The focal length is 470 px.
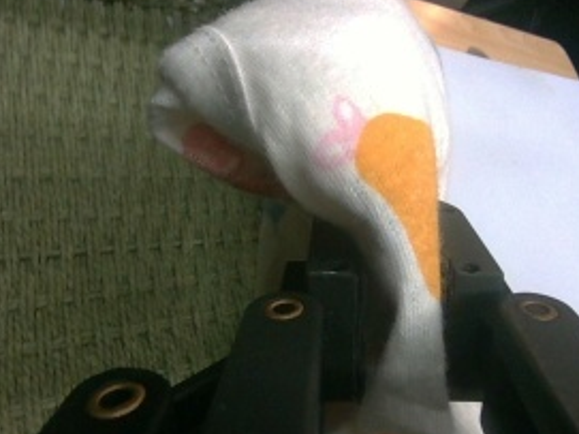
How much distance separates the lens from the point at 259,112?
0.084 metres

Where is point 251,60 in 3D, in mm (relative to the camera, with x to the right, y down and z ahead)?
(-7, -28, 84)

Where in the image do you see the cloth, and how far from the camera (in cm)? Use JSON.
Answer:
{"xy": [360, 167], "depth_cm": 8.0}

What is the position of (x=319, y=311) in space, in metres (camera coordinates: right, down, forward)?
(0.005, 0.015, 0.074)

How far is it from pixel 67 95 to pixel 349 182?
272 mm

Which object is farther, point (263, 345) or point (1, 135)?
point (1, 135)

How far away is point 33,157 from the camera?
0.277 meters

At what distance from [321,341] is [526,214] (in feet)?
1.525

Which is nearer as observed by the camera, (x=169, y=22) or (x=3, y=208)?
(x=3, y=208)

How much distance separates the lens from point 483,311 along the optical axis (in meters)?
0.077

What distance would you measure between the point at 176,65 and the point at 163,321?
20.8 centimetres

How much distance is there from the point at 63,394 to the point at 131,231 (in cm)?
9.1

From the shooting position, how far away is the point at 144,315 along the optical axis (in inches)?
10.49

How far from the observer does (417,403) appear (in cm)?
8.0

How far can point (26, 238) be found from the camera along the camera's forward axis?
26.0cm

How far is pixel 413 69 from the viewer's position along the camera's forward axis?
8.8cm

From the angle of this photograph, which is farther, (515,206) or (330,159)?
(515,206)

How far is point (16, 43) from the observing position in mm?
300
